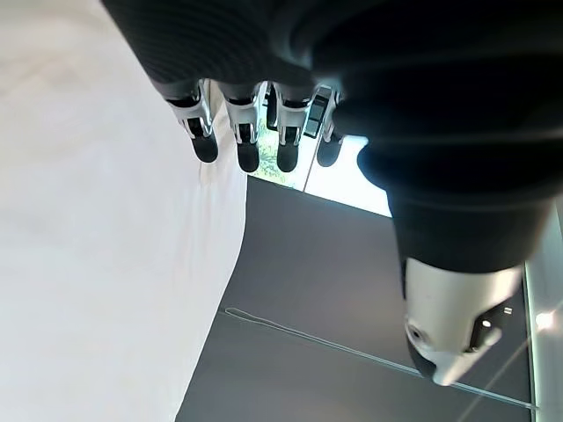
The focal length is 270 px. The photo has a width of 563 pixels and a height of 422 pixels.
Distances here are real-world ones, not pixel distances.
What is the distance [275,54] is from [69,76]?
0.653 ft

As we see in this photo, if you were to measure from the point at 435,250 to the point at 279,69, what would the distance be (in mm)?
66

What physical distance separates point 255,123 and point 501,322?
0.452 feet

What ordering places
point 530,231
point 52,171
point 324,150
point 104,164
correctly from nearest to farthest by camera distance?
point 530,231
point 324,150
point 52,171
point 104,164

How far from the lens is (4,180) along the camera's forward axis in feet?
0.538

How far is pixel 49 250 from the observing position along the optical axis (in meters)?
0.206

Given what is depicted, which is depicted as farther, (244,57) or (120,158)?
(120,158)

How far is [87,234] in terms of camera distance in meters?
0.239

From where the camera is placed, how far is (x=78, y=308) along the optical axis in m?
0.256

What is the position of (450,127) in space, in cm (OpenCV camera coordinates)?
(3.2, -1.9, 5.4)

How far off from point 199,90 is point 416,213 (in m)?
0.092

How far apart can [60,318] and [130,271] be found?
9.3 centimetres

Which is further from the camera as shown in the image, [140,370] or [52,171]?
[140,370]

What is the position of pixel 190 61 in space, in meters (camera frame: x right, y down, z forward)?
(-0.026, -0.044, 0.073)

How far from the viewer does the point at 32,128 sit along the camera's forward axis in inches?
6.75

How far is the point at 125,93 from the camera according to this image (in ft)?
0.771

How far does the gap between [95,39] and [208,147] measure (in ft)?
0.456

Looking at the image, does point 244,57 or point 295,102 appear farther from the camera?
point 295,102

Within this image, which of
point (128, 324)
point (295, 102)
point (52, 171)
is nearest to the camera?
point (295, 102)

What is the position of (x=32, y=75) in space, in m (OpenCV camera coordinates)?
(-0.156, -0.093, 0.166)

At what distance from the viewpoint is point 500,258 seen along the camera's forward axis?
0.073 metres

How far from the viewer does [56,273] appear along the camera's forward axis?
21.9 centimetres

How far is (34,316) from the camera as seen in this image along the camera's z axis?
0.209 meters
